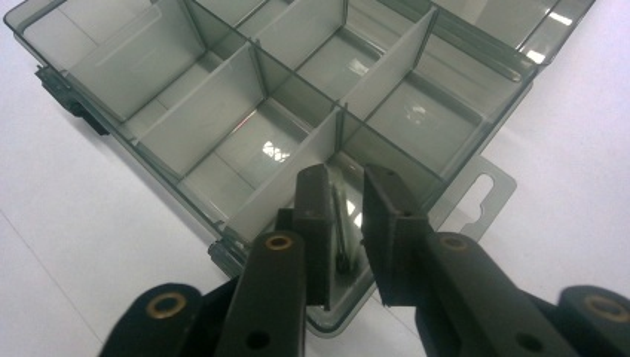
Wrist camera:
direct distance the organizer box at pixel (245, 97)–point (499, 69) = 116 mm
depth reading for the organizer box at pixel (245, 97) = 156 mm
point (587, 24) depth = 183 mm
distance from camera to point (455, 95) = 169 mm
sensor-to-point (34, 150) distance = 169 mm
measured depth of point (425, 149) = 160 mm
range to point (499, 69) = 141 mm
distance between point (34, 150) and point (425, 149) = 203 mm
